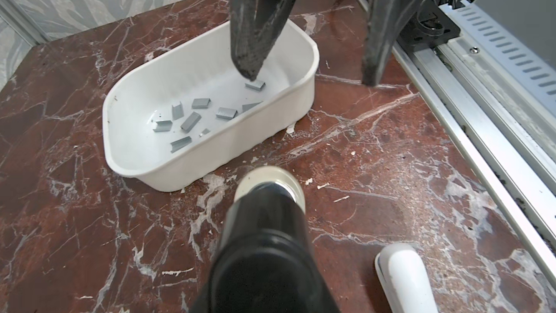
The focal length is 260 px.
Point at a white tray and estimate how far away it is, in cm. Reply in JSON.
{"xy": [193, 71], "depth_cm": 36.8}
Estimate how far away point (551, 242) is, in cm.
20.1
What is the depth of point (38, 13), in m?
0.63
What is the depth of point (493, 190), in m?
0.23
